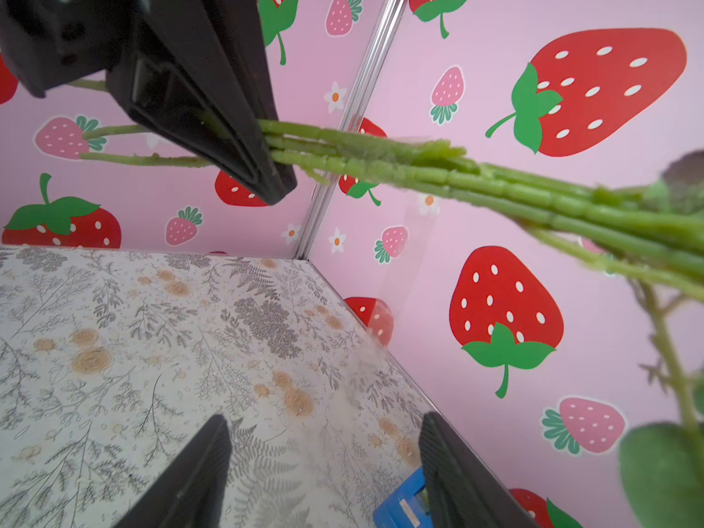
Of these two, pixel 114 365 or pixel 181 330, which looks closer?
pixel 114 365

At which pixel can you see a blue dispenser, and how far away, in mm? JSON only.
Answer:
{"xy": [403, 509], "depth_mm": 343}

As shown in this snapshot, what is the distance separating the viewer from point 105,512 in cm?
25.6

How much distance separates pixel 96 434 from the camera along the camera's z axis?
298mm

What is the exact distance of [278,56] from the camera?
59.8 cm

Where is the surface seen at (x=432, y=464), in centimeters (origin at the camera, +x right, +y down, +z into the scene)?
(2.2, 5.1, 9.0)

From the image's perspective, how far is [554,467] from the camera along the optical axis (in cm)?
47.8

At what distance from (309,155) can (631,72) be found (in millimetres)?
529

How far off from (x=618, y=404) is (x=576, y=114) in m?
0.37

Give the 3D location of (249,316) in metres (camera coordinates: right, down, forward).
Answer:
(-0.187, 0.087, 0.552)

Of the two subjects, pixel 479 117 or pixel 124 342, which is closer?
pixel 124 342

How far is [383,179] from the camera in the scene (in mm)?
104

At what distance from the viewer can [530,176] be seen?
0.275 feet

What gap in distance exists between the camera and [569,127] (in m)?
0.48

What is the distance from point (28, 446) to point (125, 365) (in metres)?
0.11

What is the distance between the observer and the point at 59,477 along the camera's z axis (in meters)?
0.26

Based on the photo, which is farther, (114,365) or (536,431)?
(536,431)

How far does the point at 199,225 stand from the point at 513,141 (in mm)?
634
